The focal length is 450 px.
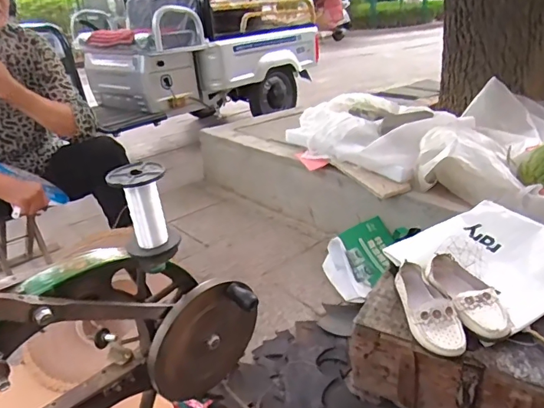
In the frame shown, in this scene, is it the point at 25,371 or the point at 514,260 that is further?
the point at 25,371

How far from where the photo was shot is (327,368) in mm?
1055

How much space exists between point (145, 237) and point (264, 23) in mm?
2499

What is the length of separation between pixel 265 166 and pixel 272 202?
0.16 m

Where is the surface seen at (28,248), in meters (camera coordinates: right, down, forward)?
(-0.795, 0.146, 1.544)

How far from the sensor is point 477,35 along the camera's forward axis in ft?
4.71

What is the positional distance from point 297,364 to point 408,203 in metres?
0.55

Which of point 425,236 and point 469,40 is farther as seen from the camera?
point 469,40

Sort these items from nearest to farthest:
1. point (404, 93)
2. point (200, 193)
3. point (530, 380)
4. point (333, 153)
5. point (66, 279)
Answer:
point (66, 279)
point (530, 380)
point (333, 153)
point (200, 193)
point (404, 93)

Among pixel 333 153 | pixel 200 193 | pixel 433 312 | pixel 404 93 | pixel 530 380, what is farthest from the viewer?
pixel 404 93

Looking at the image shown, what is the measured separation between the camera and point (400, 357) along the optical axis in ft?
2.92

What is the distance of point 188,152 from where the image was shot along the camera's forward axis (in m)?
2.62

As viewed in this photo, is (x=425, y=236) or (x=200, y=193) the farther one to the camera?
(x=200, y=193)

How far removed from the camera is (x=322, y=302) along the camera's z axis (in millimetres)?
1262

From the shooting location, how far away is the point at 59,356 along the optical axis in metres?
1.05

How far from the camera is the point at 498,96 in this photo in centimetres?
135.6

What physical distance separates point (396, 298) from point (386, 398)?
21.9 cm

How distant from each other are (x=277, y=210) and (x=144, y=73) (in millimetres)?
899

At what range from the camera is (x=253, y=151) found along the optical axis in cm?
173.8

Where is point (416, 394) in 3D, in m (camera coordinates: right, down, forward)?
(0.291, 0.385, 0.890)

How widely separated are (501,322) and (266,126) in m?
1.33

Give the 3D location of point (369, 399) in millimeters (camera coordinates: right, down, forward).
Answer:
(217, 432, 983)

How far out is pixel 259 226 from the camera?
1.72m
